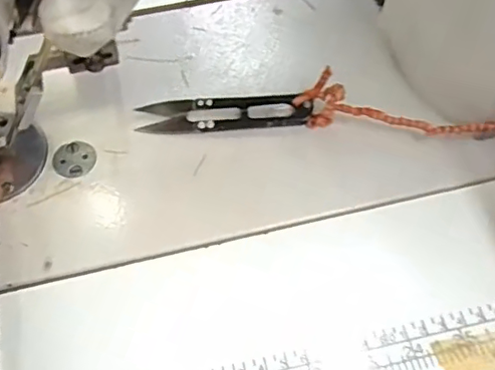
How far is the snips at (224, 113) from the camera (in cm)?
34.7
